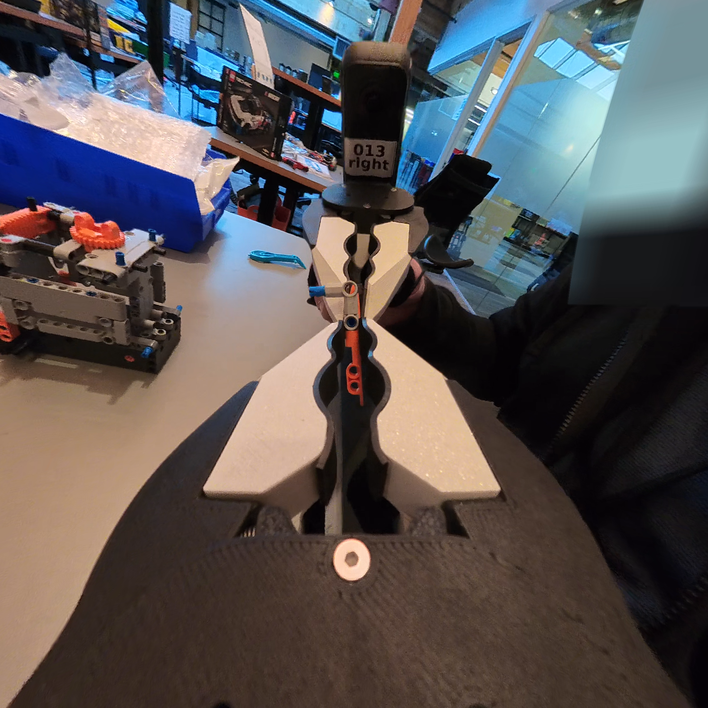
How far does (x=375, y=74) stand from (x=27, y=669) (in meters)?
0.35

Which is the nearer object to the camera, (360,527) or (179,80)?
(360,527)

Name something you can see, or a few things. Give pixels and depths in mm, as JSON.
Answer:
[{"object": "orange beam", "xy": [354, 367], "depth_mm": 146}, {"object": "grey table", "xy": [237, 306], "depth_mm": 376}]

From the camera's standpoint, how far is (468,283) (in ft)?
11.66

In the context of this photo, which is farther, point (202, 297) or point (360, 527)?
point (202, 297)

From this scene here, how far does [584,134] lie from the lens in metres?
2.85

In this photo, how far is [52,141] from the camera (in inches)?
12.62

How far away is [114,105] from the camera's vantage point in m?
0.37

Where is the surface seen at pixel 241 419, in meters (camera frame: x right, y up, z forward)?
(-0.031, -0.018, 0.080)

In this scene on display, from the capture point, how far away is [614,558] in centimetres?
19.9

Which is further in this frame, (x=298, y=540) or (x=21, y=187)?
(x=21, y=187)

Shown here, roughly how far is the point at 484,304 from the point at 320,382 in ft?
11.26

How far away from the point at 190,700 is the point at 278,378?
69 mm

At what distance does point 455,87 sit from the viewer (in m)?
4.75

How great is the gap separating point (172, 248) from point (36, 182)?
14.4cm

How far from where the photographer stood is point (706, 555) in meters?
0.17

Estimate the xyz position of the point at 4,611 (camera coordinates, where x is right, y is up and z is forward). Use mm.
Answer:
(-160, -118, 136)

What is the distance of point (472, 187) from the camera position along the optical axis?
1.70m
